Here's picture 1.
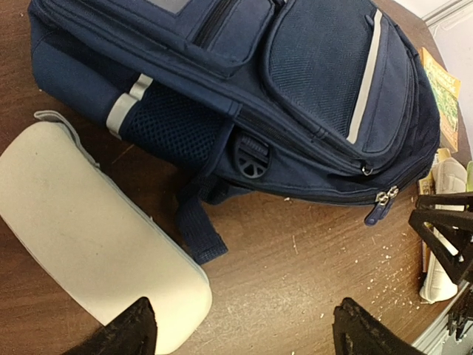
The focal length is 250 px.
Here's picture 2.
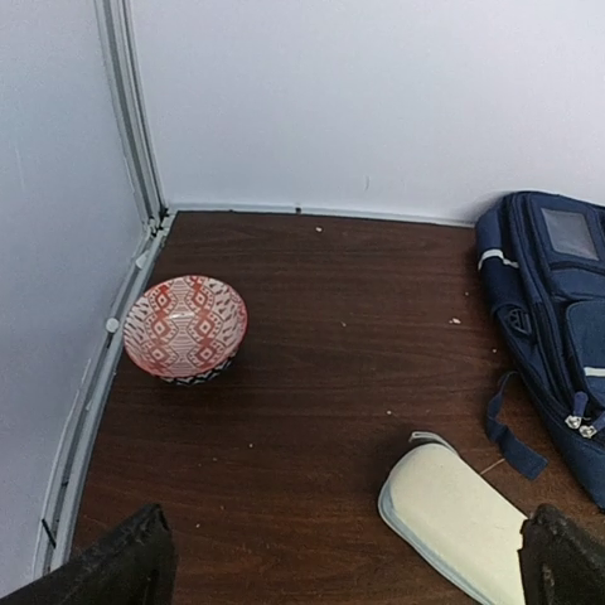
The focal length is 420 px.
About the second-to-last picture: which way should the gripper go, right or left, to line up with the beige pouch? left
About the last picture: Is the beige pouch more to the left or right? right
